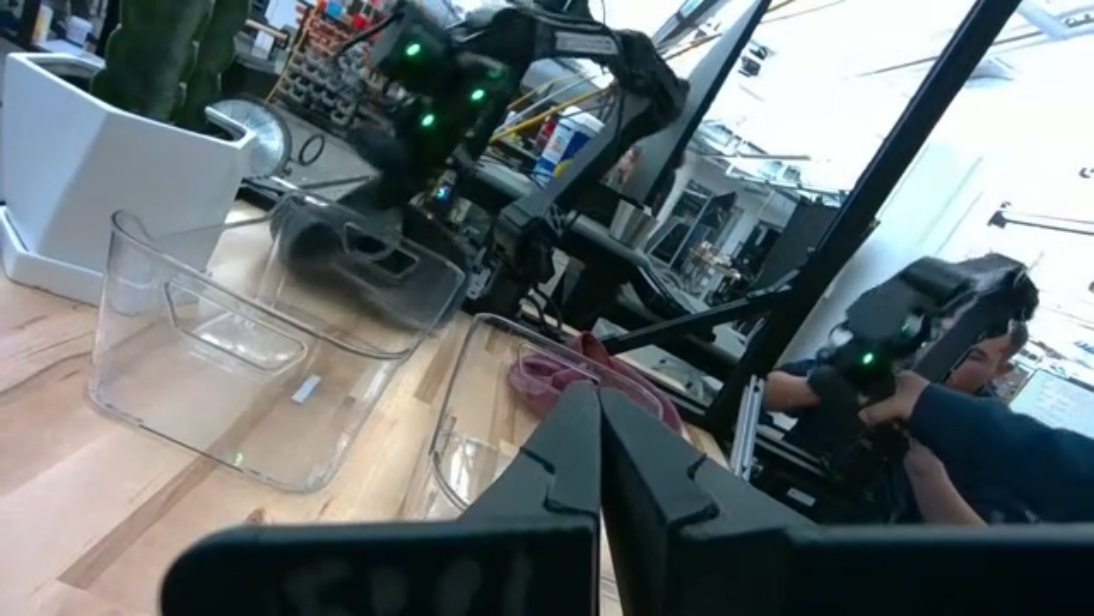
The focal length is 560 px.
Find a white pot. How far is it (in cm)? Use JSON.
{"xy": [96, 161], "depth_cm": 35.5}
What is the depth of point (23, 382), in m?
0.247
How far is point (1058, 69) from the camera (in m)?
3.345
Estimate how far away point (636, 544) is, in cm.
7.6
